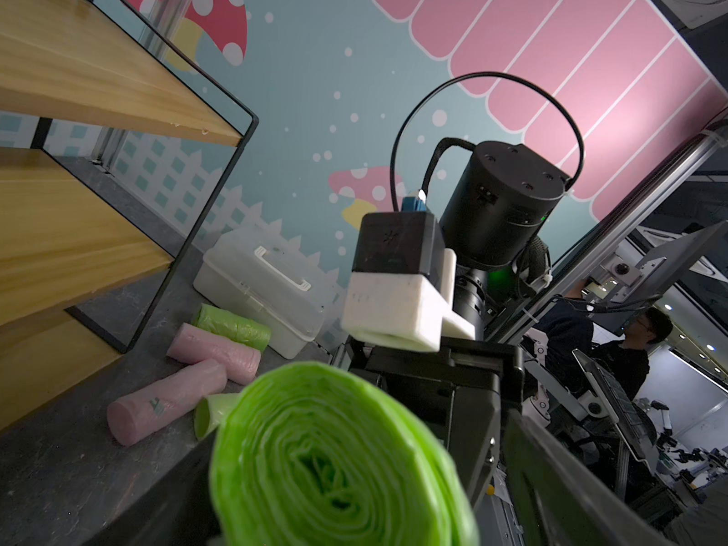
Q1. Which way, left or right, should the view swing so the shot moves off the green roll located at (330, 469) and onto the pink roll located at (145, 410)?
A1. left

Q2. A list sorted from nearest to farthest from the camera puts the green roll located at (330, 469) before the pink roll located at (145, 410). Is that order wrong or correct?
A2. correct

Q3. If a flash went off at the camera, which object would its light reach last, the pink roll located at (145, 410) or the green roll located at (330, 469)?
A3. the pink roll

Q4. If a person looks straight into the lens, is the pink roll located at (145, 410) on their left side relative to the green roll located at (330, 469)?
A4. no

